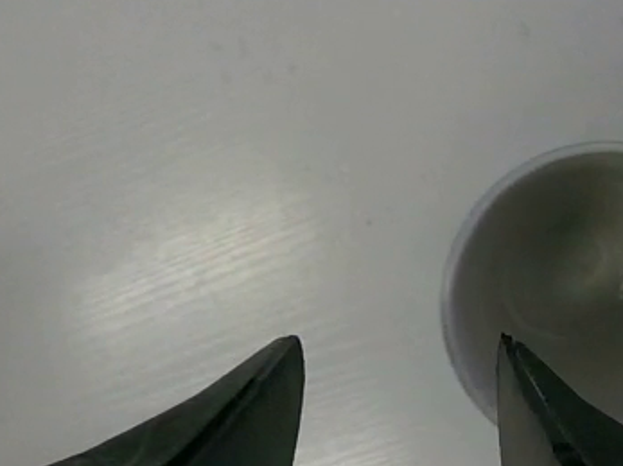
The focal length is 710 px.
Distance of the surface at (92, 461) from the lens in cm?

8.7 centimetres

depth of the surface at (331, 187)
Use cm.

29.2 centimetres

Estimate how far from the lens the surface at (397, 425) is. Use cm.

28.4 centimetres

